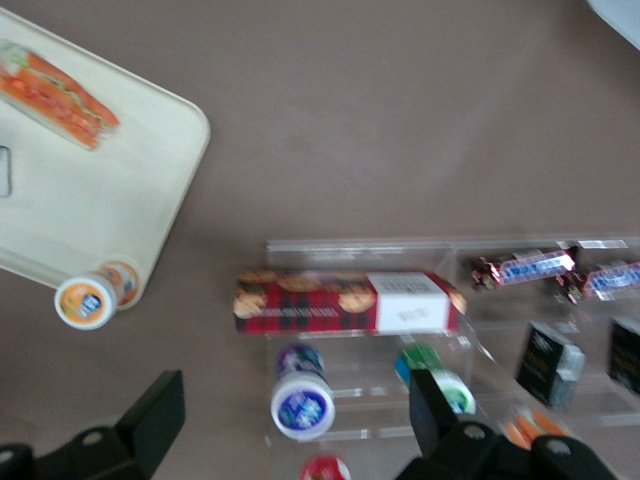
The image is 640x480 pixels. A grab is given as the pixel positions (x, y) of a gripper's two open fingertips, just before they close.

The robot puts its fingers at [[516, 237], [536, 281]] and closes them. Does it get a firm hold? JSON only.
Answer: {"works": true}

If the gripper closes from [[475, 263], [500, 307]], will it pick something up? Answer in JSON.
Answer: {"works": false, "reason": "finger_hits_object"}

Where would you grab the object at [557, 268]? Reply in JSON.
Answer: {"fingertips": [[508, 239], [535, 281]]}

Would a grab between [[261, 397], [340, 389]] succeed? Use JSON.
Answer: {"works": true}

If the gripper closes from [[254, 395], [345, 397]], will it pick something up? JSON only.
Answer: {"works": true}

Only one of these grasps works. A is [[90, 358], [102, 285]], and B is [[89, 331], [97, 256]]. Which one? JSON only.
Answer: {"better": "B", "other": "finger_hits_object"}

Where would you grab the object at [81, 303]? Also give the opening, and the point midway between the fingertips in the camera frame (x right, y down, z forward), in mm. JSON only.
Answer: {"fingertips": [[78, 263], [124, 320]], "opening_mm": 77, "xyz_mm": [-241, 56, 413]}

